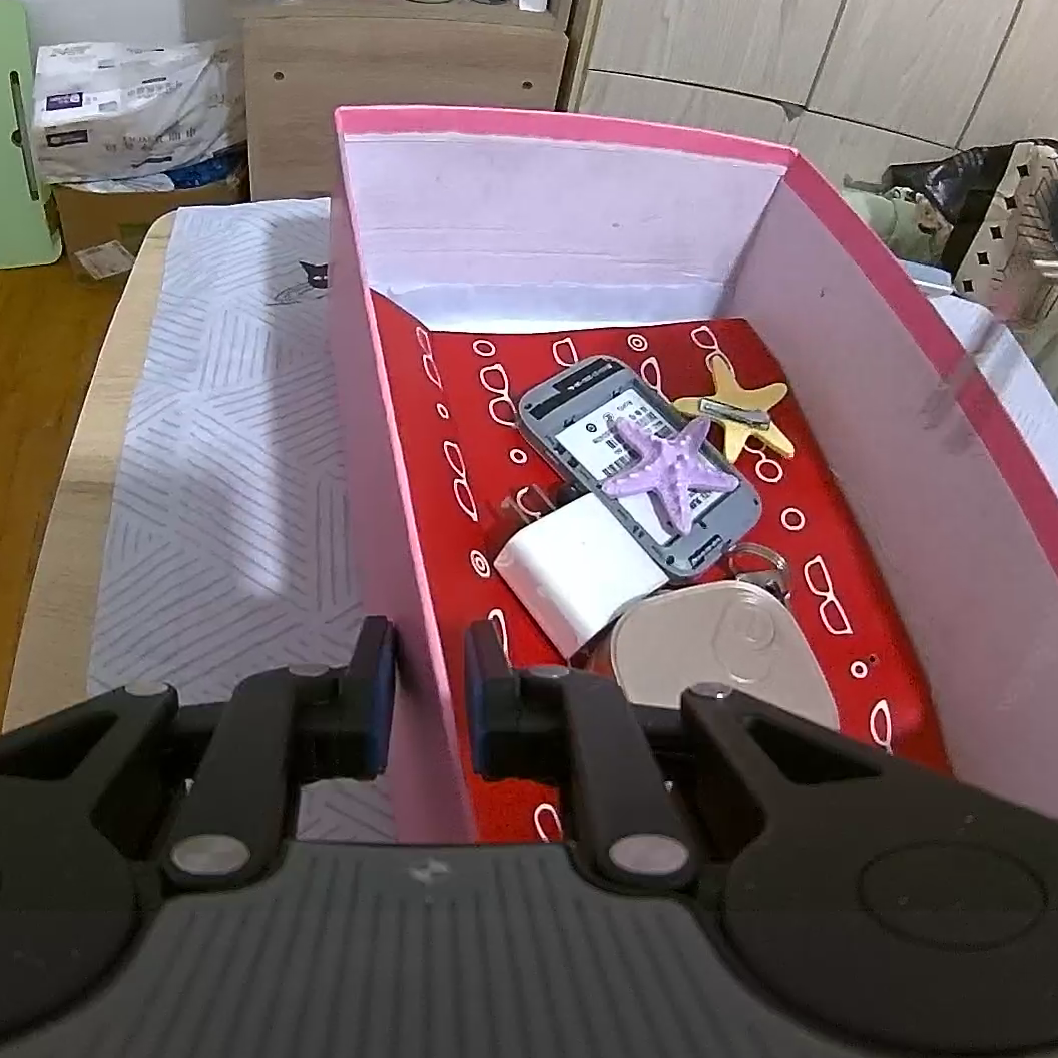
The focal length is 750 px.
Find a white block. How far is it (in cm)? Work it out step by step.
Position in the image: (574, 571)
Edges: (538, 519), (614, 616)
Size in the image = √((614 - 538)² + (616 - 519)²) = 123 px
True size ≈ 4.1 cm
Distance = focal length × true size / size in the image = 750 × 4.1 / 123 = 25.0 cm
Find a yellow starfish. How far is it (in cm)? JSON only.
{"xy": [739, 411], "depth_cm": 30.3}
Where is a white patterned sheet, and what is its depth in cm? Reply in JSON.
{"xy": [228, 446], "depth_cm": 29.1}
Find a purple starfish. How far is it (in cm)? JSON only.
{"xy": [669, 471], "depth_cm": 27.5}
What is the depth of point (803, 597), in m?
0.26
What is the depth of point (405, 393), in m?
0.29
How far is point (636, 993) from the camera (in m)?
0.04
